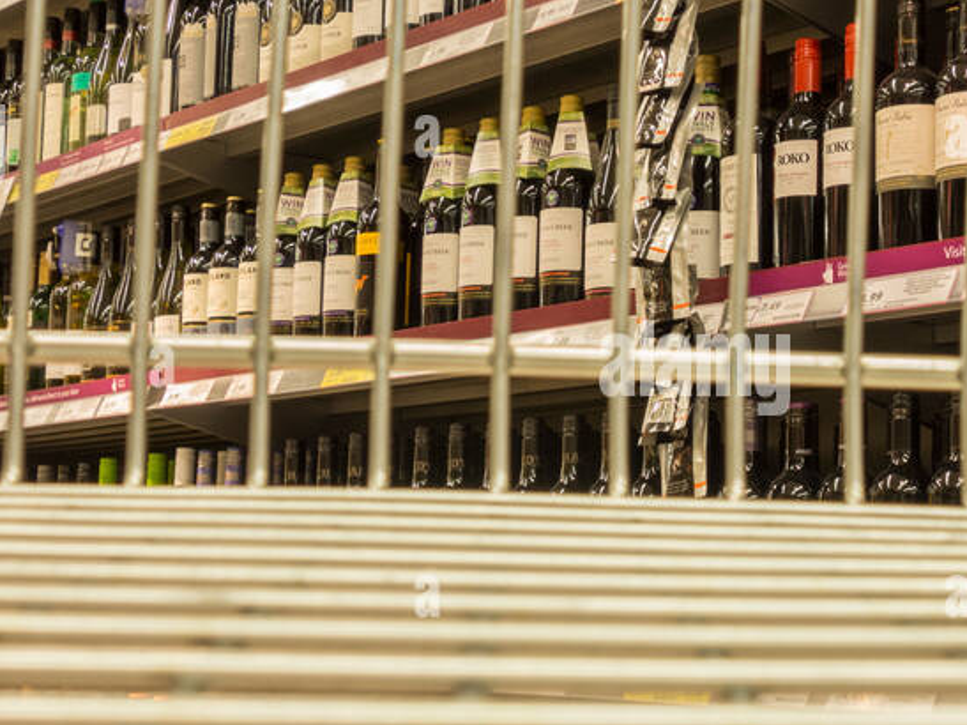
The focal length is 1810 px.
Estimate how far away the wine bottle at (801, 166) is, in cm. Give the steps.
Endpoints: (800, 38), (794, 265)
Actual size ≈ 32.1 cm
Apparent size = √((800 - 794)² + (265 - 38)²) = 227 px
Depth = focal length · actual size / apparent size = 1810 · 32.1 / 227 = 256.0 cm
